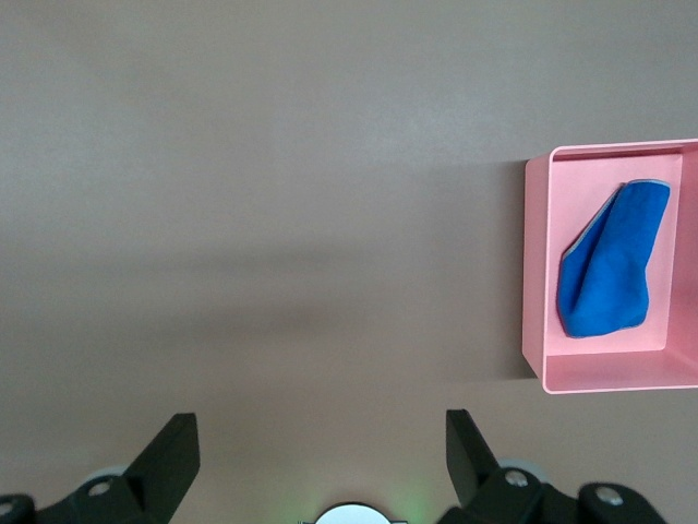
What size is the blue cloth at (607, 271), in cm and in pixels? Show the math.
Physical size ≈ 21.9 cm
Edges: (595, 335), (623, 186)
Size in the image = √((623 − 595)² + (335 − 186)²) = 152 px
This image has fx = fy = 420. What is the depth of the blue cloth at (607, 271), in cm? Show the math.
Depth = focal length × physical size ÷ size in the image = 420 × 21.9 ÷ 152 = 60.5 cm
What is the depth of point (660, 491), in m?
0.695
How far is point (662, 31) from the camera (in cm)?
56.8
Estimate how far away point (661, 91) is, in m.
0.582
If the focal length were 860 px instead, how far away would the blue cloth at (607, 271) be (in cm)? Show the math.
Depth = focal length × physical size ÷ size in the image = 860 × 21.9 ÷ 152 = 123.9 cm
